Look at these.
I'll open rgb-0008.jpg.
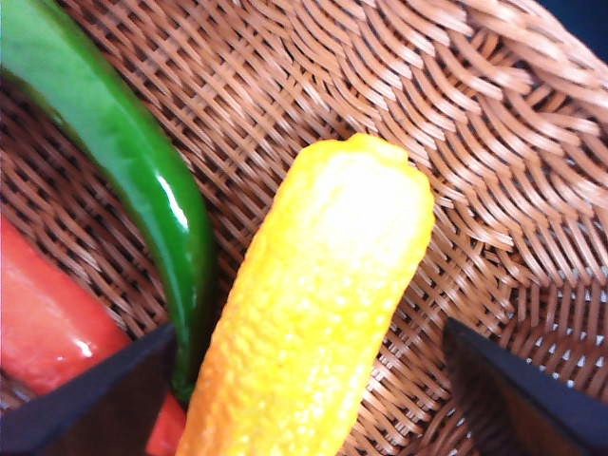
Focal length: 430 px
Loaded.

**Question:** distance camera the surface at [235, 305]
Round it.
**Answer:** around 12 centimeters

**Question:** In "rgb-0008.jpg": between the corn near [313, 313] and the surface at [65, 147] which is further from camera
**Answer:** the surface at [65, 147]

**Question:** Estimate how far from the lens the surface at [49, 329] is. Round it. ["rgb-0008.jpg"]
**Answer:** around 13 centimeters

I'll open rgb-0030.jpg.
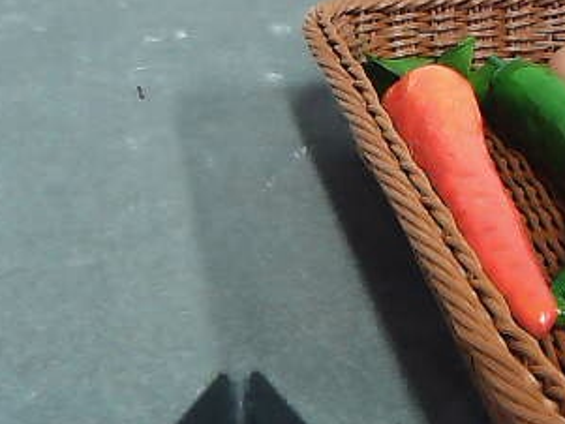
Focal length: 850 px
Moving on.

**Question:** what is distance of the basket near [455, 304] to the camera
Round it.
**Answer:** around 24 centimeters

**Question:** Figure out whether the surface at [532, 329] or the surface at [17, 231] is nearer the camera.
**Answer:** the surface at [532, 329]

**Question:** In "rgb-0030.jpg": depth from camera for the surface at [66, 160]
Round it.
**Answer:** around 41 centimeters

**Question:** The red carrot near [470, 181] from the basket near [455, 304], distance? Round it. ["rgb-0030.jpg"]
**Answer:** around 10 centimeters

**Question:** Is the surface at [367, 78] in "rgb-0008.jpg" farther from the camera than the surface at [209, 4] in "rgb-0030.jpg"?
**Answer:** no

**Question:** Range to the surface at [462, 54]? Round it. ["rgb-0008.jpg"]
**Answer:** around 12 centimeters

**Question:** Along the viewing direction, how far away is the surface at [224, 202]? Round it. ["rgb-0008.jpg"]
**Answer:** around 16 centimeters

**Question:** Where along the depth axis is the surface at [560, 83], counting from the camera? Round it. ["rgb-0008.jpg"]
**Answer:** around 11 centimeters

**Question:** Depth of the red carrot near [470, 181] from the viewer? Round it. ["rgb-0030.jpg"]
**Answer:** around 33 centimeters

